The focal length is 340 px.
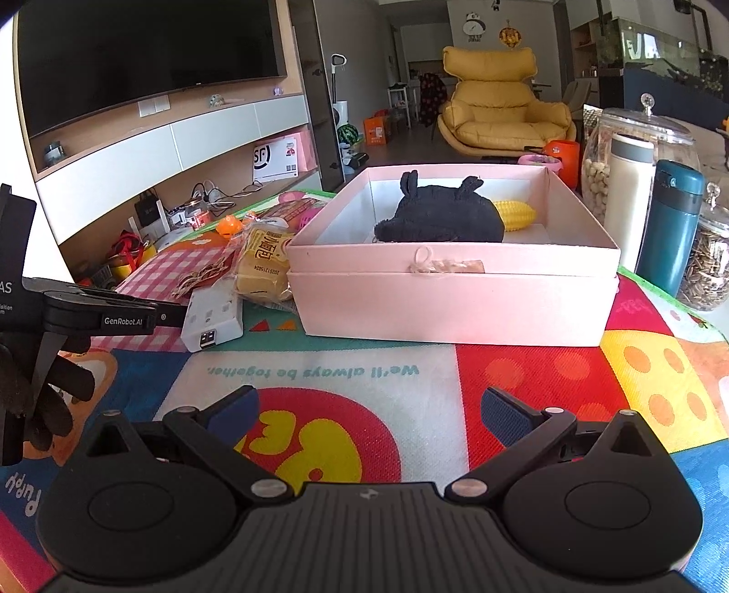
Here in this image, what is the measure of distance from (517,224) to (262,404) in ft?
0.921

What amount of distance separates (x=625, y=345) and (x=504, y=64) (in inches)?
91.49

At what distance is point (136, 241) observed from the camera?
0.992m

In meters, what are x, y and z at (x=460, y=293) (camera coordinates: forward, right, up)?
(0.183, 0.050, 0.008)

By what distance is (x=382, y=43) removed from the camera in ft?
13.646

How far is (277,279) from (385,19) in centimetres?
613.4

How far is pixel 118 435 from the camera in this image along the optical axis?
6.5cm

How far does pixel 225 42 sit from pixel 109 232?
107.7 centimetres

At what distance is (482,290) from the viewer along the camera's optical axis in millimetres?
179

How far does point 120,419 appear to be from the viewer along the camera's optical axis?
0.068m

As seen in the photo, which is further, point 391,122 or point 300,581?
point 391,122

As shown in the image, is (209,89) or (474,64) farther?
(474,64)

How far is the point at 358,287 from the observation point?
19.7 centimetres

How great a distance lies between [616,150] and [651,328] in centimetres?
28.3

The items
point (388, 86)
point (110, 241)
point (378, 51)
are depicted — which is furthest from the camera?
point (388, 86)

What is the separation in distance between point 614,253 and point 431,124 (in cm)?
401.1

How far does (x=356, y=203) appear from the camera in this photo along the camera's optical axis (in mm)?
309

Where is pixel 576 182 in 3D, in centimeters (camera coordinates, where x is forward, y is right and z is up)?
(74.7, 55.7, 33.8)

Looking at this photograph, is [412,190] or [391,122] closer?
[412,190]

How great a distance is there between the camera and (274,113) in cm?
155.3

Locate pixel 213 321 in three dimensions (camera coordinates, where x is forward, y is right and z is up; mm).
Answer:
(233, -116, -10)

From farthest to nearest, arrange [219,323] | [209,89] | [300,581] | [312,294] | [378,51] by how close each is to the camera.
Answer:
[378,51] > [209,89] > [219,323] > [312,294] > [300,581]

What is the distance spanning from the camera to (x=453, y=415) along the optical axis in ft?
0.538
